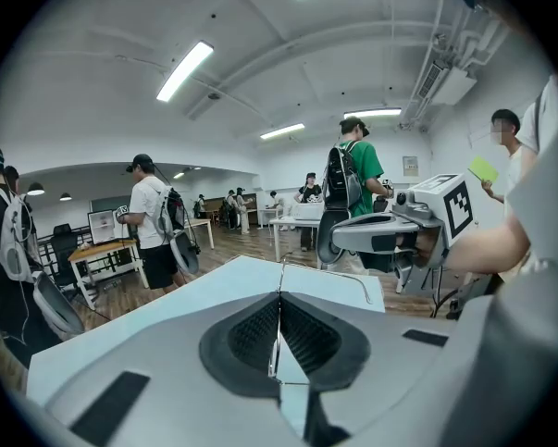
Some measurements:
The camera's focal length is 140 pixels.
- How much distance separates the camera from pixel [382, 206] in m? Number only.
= 2.89
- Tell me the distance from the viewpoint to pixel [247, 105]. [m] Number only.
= 2.41
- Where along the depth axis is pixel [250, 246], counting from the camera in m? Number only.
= 3.11
